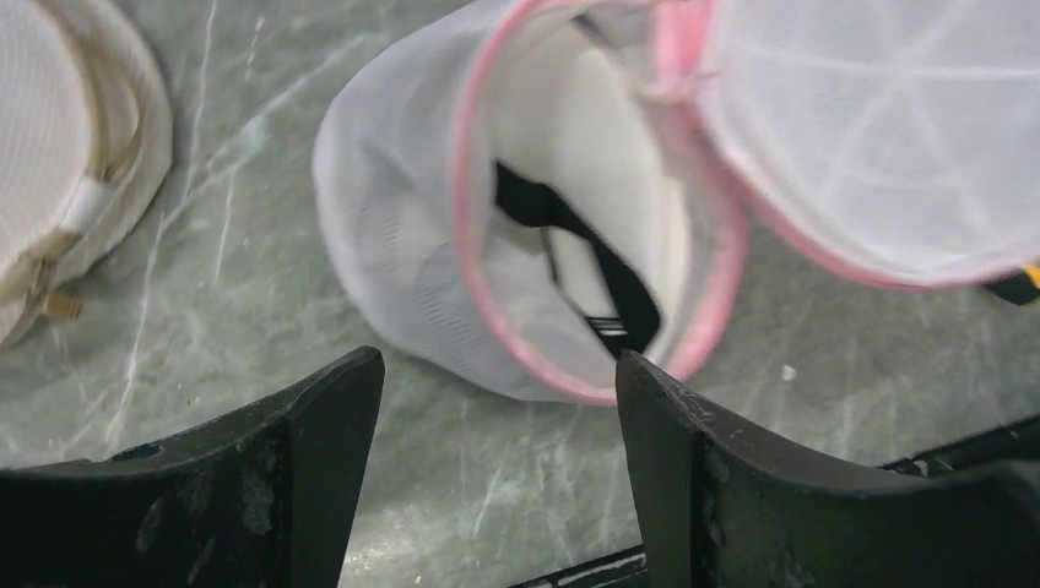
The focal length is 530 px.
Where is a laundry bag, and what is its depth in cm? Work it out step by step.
Pixel: (536, 232)
Edges: (318, 202), (736, 202)
Apparent size = 736 - 318 = 418 px
Physical size ~ 18.1 cm
Distance = focal length * physical size / apparent size = 530 * 18.1 / 418 = 22.9 cm
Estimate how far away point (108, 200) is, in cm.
22.3
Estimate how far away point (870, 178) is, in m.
0.188
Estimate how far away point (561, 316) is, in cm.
21.6
